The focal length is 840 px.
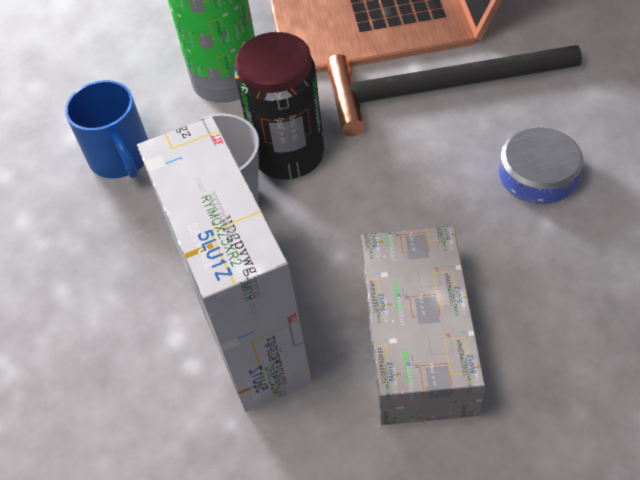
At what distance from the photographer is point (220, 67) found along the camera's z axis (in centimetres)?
96.7

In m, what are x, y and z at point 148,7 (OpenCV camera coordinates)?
(-0.230, -0.312, 1.126)

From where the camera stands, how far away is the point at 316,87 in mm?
862

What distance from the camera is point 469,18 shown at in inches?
41.02

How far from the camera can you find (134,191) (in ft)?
3.100

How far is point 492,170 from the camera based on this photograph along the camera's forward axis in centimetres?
92.2

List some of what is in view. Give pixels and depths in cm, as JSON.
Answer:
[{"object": "jar", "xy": [281, 103], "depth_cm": 83.3}]

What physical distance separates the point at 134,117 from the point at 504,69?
0.429 metres

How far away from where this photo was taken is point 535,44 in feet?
3.376

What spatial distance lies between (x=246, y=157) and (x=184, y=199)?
0.247m

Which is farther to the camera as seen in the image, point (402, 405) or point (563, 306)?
point (563, 306)

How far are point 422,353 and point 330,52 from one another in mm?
453

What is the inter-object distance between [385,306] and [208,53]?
380mm

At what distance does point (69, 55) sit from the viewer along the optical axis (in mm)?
1084

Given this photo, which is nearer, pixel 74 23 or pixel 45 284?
pixel 45 284

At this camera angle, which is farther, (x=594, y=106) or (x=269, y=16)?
(x=269, y=16)

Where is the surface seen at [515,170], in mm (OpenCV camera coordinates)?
(204, -73, 876)

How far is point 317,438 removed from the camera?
0.762m
